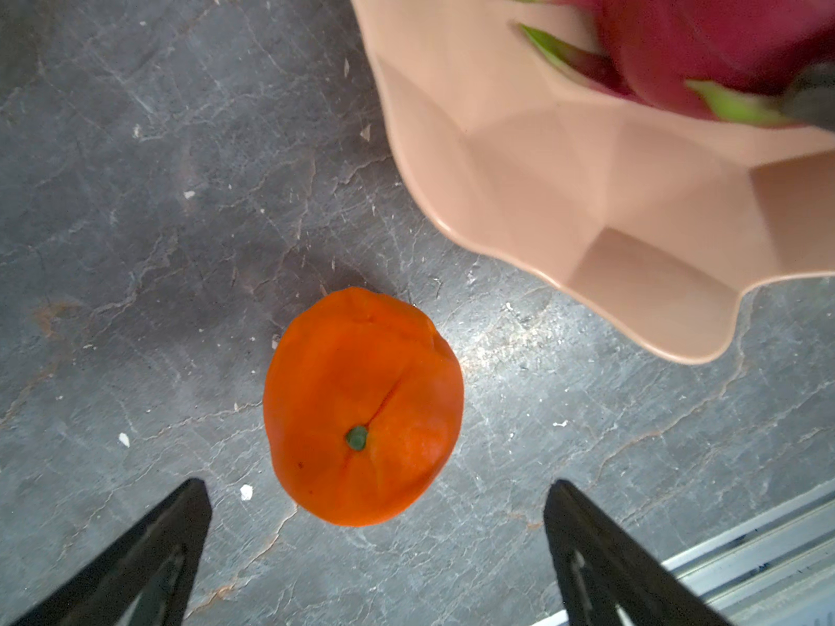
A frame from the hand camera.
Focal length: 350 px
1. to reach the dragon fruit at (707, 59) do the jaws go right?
Yes
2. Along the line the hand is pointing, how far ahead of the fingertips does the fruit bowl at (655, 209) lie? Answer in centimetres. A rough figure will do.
8 cm
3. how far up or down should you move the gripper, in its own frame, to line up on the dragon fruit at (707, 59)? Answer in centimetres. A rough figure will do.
10 cm up
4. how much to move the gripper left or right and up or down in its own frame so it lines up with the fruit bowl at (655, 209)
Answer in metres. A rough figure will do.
0.12 m right; 0.06 m up
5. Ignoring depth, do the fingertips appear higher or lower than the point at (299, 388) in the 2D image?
Lower
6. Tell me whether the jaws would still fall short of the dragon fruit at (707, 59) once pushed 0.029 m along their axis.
Yes
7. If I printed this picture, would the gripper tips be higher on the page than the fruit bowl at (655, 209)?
No
